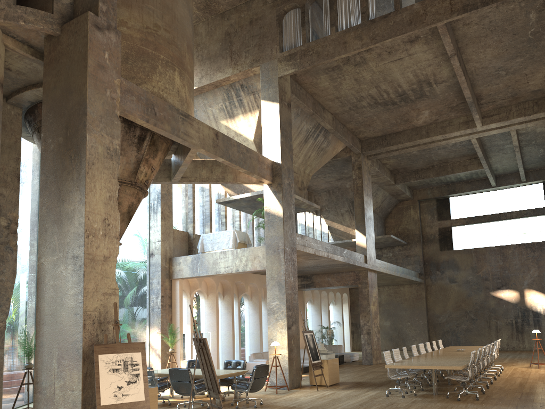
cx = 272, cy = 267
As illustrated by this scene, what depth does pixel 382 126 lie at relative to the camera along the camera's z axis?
60.6ft

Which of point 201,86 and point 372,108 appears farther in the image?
point 372,108

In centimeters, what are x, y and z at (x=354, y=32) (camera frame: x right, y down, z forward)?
(217, -621, 1233)

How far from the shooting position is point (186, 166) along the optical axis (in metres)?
11.6

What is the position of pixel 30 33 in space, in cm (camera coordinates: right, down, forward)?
(-385, -373, 744)

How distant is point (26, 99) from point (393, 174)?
61.3 feet

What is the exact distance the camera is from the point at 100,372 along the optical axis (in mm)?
6178

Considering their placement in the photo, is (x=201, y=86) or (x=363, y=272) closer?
(x=201, y=86)

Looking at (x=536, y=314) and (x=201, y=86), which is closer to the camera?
(x=201, y=86)

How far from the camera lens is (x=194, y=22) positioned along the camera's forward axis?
1521 centimetres

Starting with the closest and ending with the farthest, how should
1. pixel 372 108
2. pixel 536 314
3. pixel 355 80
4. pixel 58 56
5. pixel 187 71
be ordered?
pixel 58 56 < pixel 187 71 < pixel 355 80 < pixel 372 108 < pixel 536 314

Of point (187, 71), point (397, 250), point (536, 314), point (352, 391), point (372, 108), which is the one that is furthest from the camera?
point (397, 250)

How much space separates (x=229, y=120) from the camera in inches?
612

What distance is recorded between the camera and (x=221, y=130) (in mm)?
15862

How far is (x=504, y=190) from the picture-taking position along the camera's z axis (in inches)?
2025

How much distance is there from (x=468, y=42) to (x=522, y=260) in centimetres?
1522

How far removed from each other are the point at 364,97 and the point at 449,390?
10027 millimetres

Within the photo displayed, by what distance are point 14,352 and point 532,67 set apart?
3886 centimetres

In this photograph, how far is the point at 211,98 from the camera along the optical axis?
1539 centimetres

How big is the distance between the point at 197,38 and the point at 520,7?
9358 mm

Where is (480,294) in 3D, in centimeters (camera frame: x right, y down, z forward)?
(1140, 148, 2565)

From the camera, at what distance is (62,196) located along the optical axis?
695 cm

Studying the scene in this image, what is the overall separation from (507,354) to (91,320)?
2066 cm
